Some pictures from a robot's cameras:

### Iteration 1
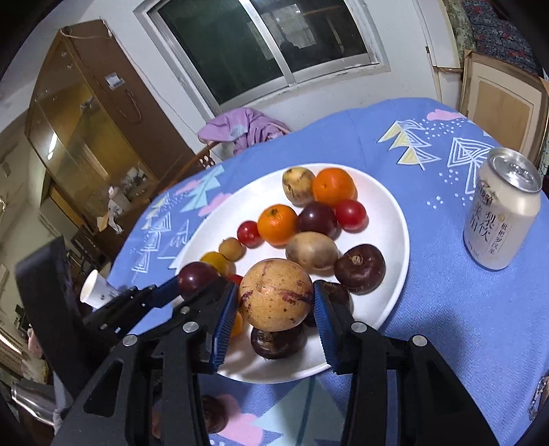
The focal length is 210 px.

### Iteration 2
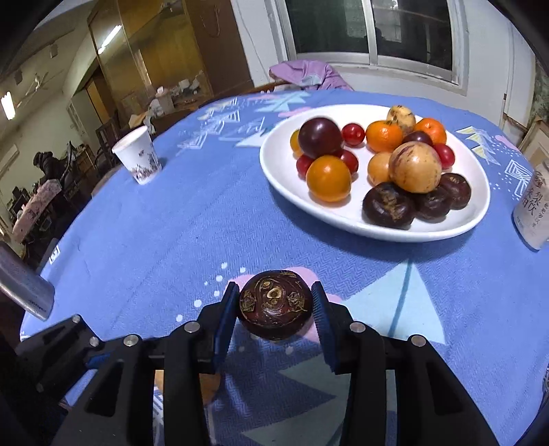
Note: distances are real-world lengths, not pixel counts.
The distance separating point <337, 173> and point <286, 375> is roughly 14 centimetres.

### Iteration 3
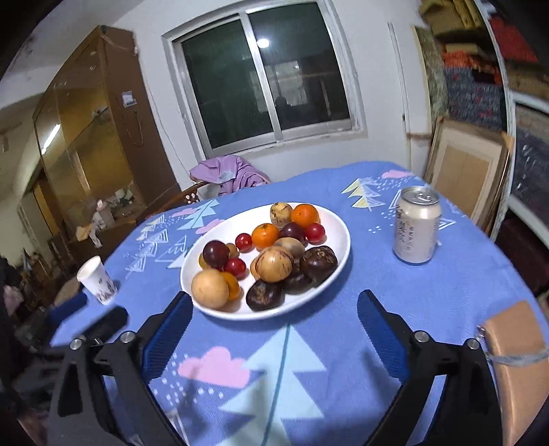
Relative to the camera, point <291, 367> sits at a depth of 18 centimetres.
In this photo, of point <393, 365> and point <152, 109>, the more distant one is point <152, 109>.
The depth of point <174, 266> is 38 centimetres.
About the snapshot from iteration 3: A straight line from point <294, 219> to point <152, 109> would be 148 centimetres long.
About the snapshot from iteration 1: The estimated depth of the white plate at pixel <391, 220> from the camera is 17 centimetres.
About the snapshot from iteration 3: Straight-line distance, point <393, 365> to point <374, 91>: 145 centimetres.
